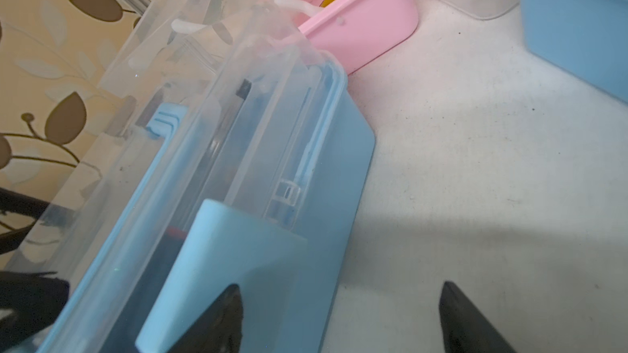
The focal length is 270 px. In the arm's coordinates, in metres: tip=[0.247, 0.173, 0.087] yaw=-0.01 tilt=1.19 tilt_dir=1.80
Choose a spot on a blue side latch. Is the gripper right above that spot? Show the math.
Blue side latch: pixel (230, 245)
Going straight down, the gripper lands at: (405, 329)
Error right in the image ~ -0.025 m
Error up in the image ~ 0.015 m
Image right, in the arm's axes = (cos(yaw), sin(yaw)) = (cos(-0.01), sin(-0.01)) = (1.000, -0.010)
Image up, in the arm's axes = (-sin(yaw), cos(yaw)) = (0.010, 1.000)
Move = error right * image right + error up * image up = -0.025 * (1.000, -0.010) + 0.015 * (0.010, 1.000) = (-0.025, 0.015) m
New position = tip + move = (0.247, 0.173) + (-0.025, 0.015) = (0.222, 0.188) m
Distance to move = sqrt((-0.025)**2 + 0.015**2) = 0.029 m
Lined up (within 0.02 m)? 0.029 >= 0.02, so no
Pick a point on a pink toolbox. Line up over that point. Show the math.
Pink toolbox: pixel (377, 11)
Going straight down, the gripper lands at: (405, 329)
Error right in the image ~ 0.027 m (as if seen from straight overhead; perspective puts the point's pixel left of the landing spot)
Error up in the image ~ 0.213 m
Image right, in the arm's axes = (cos(yaw), sin(yaw)) = (cos(-0.01), sin(-0.01)) = (1.000, -0.010)
Image up, in the arm's axes = (-sin(yaw), cos(yaw)) = (0.010, 1.000)
Move = error right * image right + error up * image up = 0.027 * (1.000, -0.010) + 0.213 * (0.010, 1.000) = (0.029, 0.213) m
New position = tip + move = (0.247, 0.173) + (0.029, 0.213) = (0.276, 0.386) m
Distance to move = sqrt(0.029**2 + 0.213**2) = 0.215 m
Lined up to begin with (within 0.02 m)? 0.215 >= 0.02, so no
